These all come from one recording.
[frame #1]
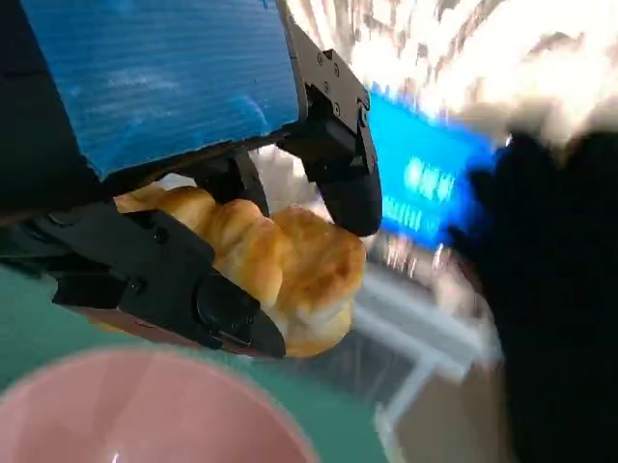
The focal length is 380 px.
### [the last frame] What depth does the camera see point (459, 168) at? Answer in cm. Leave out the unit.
111.8

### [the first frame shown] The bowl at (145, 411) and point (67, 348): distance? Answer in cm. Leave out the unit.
14.8

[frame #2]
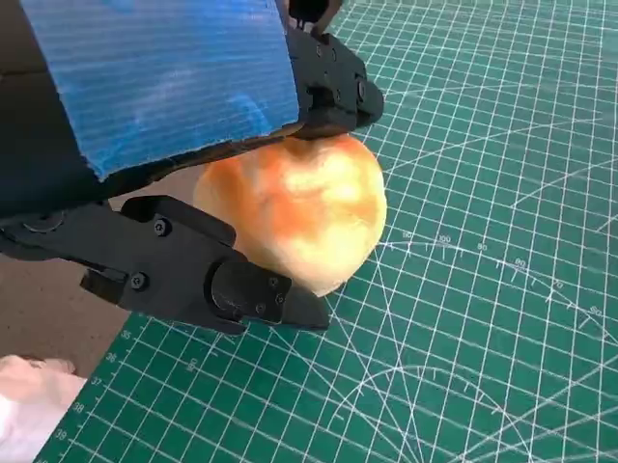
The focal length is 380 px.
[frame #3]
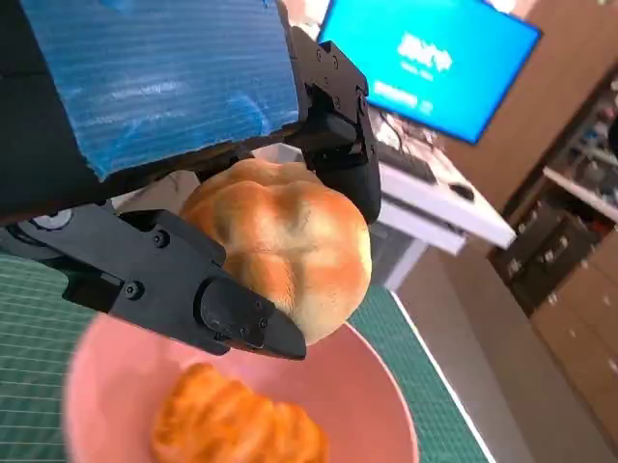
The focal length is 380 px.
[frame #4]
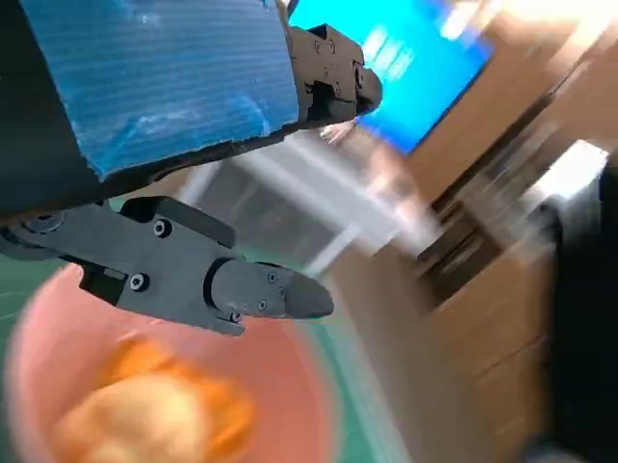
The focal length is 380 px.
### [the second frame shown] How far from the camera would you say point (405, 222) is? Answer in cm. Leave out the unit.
16.8

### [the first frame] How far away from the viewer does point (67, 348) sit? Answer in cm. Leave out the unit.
35.8

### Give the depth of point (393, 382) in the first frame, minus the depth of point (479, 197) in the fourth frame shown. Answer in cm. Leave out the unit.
-198.7

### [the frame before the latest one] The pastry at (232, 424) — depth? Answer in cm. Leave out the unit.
21.2

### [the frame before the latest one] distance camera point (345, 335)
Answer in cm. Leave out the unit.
28.8

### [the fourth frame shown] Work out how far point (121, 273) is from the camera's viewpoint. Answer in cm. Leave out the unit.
7.8

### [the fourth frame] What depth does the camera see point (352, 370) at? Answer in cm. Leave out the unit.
49.1

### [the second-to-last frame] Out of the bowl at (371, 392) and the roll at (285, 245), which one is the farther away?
bowl

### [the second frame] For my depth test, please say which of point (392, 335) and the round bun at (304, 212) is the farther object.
point (392, 335)

